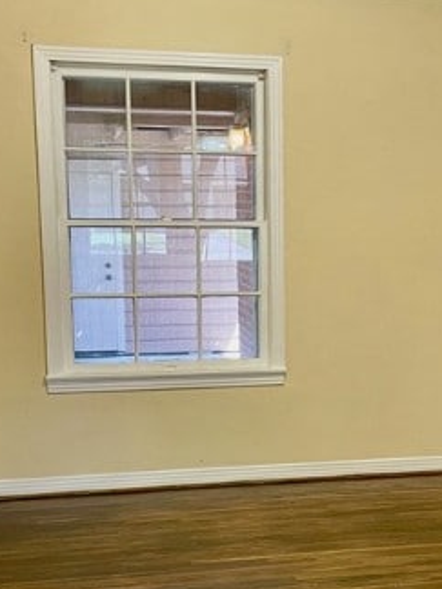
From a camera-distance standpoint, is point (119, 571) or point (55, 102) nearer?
point (119, 571)

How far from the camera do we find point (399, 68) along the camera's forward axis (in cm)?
491

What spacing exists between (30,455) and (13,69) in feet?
5.99

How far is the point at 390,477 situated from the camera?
5.03 m

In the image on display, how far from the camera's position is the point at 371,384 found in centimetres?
503

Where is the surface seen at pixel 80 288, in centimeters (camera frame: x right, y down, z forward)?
(-68, -2, 486)

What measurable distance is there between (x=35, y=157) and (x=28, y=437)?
1.35 metres

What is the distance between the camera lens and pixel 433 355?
16.6ft

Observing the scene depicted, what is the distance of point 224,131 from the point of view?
4.93m

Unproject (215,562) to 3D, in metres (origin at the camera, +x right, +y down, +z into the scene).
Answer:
(-0.02, 1.09, 3.86)

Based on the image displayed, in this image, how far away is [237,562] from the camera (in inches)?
152

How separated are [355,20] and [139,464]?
8.10 ft

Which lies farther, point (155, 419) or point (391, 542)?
point (155, 419)

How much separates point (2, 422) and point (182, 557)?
1.32m

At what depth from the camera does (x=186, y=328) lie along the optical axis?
16.3 feet

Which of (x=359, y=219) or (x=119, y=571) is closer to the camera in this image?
(x=119, y=571)

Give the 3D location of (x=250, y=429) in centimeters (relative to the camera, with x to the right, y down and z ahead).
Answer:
(15, 70, 497)

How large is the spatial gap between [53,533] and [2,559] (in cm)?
34

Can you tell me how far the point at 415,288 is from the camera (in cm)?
501

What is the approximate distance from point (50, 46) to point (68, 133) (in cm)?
40

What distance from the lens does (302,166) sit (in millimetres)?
4882
